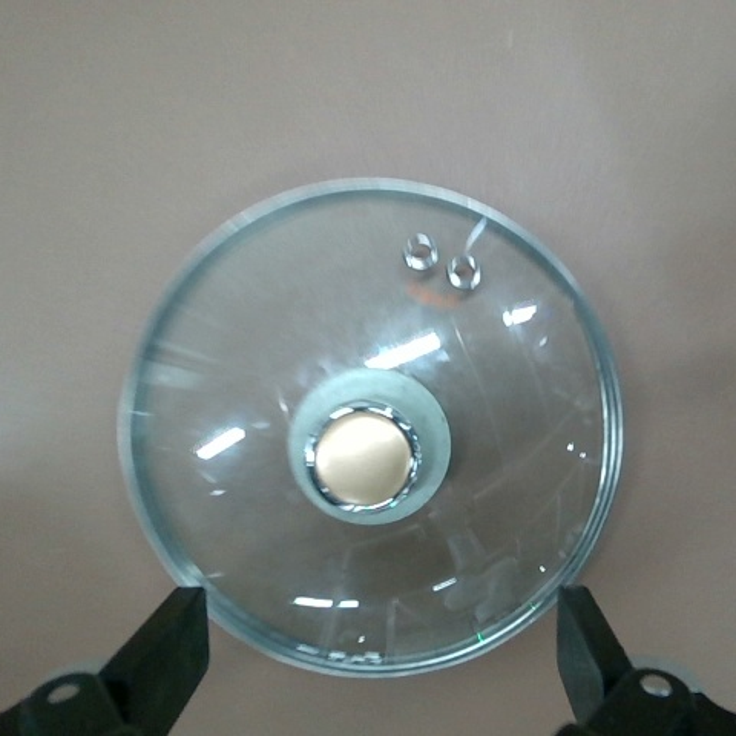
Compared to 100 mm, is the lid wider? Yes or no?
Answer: yes
